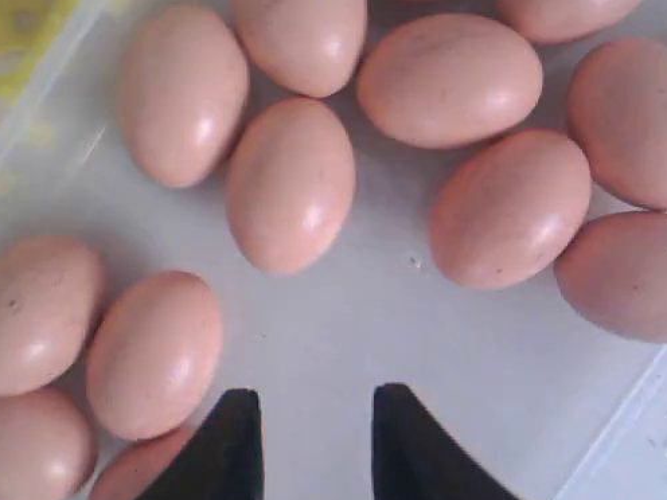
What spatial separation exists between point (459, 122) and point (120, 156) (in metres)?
0.127

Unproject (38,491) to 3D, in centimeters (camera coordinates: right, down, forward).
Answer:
(-9.5, 7.7, 21.1)

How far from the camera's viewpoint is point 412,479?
3.42 inches

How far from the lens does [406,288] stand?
10.03 inches

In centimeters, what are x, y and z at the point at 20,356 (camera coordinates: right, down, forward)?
(-10.0, 3.4, 20.9)

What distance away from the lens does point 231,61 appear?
20.9 centimetres

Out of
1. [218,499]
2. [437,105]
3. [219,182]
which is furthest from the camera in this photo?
[219,182]

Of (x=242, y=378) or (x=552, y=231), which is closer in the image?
(x=552, y=231)

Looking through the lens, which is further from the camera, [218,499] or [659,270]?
[659,270]

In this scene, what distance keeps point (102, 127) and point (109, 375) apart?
0.317ft

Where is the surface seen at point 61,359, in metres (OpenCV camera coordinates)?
(-0.089, 0.036, 0.214)

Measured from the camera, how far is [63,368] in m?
0.215

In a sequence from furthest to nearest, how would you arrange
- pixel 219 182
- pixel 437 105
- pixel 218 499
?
pixel 219 182, pixel 437 105, pixel 218 499

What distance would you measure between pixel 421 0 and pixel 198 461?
18.6 centimetres

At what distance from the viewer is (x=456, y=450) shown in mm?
91

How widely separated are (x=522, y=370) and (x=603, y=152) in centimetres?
9.1

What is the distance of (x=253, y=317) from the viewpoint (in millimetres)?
254

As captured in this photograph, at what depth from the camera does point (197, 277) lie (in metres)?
0.218

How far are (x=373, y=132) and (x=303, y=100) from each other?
0.123 ft

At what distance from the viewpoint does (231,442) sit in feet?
0.308

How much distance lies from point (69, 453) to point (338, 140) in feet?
0.435

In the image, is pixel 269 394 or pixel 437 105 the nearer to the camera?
pixel 437 105

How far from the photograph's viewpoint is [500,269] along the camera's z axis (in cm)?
20.8
